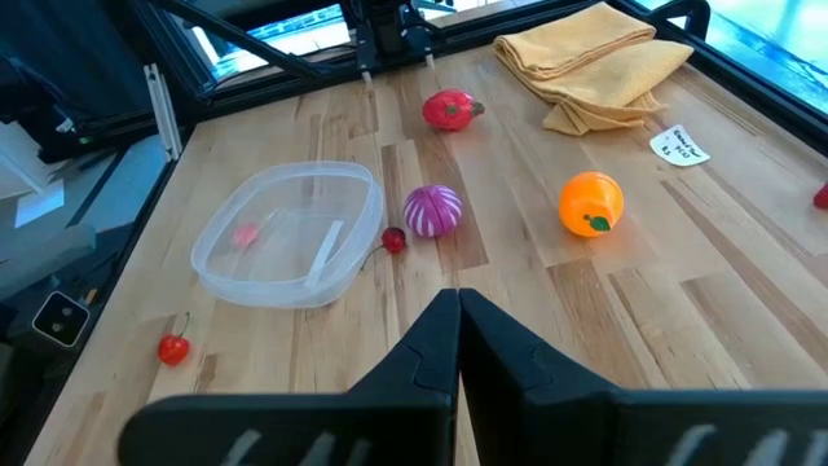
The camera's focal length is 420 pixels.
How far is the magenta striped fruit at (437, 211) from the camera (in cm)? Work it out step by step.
True span ≈ 5.5 cm
Edges: (404, 211), (461, 211)
Span in the image = 461 - 404 = 57 px
Depth = focal length · true span / span in the image = 420 · 5.5 / 57 = 40.5 cm
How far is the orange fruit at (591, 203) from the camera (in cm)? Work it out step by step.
True span ≈ 5.4 cm
Edges: (591, 172), (591, 236)
Span in the image = 236 - 172 = 64 px
Depth = focal length · true span / span in the image = 420 · 5.4 / 64 = 35.4 cm
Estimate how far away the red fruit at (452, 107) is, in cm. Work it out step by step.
True span ≈ 5.8 cm
Edges: (431, 125), (468, 95)
Span in the image = √((468 - 431)² + (125 - 95)²) = 48 px
Depth = focal length · true span / span in the image = 420 · 5.8 / 48 = 50.8 cm
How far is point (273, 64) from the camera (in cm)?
67.3
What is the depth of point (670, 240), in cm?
35.7
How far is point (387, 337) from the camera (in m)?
0.34
